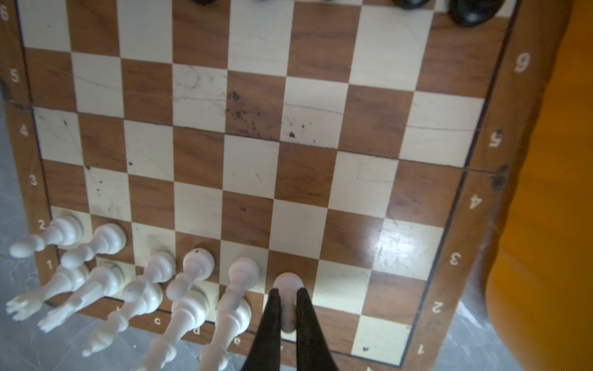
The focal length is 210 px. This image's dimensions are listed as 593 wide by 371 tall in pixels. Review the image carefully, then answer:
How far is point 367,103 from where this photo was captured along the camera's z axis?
84 millimetres

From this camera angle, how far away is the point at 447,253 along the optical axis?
94 mm

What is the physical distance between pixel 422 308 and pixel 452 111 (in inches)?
3.39

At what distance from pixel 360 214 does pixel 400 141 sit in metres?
0.03

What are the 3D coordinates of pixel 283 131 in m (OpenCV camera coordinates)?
(-0.003, -0.021, 0.091)

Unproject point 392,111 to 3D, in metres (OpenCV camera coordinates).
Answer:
(0.041, -0.027, 0.084)

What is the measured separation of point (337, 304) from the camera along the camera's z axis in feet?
0.35

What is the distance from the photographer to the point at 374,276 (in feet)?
0.33

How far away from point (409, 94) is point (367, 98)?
0.02 m

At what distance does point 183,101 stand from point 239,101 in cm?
2.6

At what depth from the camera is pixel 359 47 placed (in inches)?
3.16

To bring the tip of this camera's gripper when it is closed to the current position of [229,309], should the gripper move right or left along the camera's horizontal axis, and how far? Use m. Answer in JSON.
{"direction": "left", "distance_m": 0.024}

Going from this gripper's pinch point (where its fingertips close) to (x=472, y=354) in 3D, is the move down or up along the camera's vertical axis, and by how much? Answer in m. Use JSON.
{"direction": "down", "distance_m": 0.043}

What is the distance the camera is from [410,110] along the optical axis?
83mm

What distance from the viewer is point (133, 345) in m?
0.16

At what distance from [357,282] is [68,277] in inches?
6.25

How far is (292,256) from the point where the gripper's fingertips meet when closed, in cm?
1.9

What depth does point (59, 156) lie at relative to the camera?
11.0 centimetres

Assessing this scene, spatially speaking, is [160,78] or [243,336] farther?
[243,336]

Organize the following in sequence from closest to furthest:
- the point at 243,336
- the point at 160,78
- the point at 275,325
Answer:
the point at 275,325
the point at 160,78
the point at 243,336

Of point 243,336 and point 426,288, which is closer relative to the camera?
point 426,288

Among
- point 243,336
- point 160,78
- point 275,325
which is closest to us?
point 275,325

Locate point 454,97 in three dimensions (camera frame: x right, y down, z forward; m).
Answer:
(0.064, -0.030, 0.080)

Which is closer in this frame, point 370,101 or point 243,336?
point 370,101

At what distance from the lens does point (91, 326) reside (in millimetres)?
161

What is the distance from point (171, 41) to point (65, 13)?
0.05 m

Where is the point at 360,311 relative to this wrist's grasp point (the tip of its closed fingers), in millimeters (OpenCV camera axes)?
(37, 11, 12)
